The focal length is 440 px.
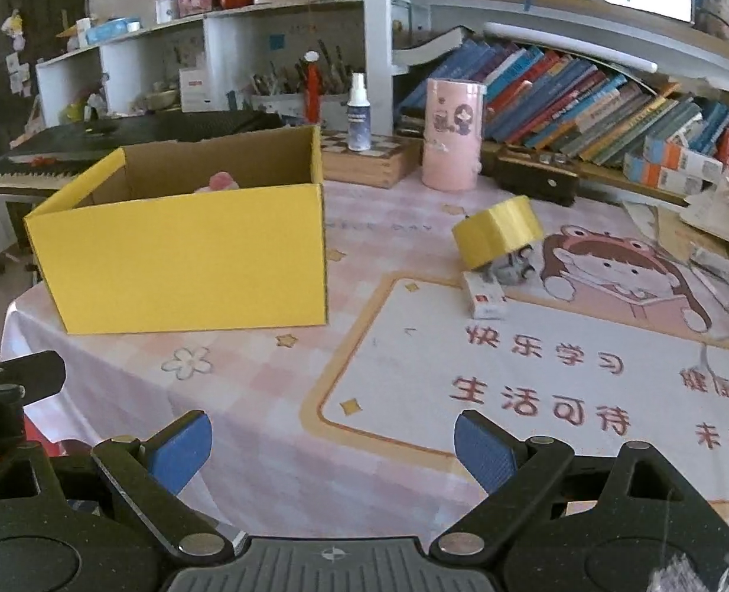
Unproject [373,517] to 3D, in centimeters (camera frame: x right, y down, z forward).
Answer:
(0.7, 13.7, 25.0)

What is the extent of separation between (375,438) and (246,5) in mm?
871

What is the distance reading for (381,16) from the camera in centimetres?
62.0

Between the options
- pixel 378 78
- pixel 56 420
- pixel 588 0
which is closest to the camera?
pixel 56 420

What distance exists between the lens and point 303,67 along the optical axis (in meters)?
0.874

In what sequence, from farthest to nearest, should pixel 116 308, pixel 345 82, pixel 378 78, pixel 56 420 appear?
pixel 345 82 → pixel 378 78 → pixel 56 420 → pixel 116 308

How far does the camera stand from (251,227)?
295mm

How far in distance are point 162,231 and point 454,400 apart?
233 millimetres

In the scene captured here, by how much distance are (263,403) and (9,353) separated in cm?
36.8

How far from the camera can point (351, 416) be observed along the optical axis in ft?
0.891

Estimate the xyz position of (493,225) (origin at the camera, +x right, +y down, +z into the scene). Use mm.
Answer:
(111, -60, 366)

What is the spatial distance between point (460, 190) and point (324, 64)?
21.05 inches

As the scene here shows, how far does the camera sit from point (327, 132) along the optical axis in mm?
742

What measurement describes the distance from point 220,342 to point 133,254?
0.096 metres

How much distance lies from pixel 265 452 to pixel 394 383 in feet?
0.321

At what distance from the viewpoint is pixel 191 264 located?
30.5 cm

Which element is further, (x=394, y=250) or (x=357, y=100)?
(x=357, y=100)

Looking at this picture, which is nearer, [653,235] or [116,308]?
[116,308]

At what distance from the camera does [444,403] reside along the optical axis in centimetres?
28.2

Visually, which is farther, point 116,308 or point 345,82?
point 345,82

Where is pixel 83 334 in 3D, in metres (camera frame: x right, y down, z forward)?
(-0.245, 0.032, 0.329)

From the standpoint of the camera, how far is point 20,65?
1.337 m

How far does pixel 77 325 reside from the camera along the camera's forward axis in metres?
0.323
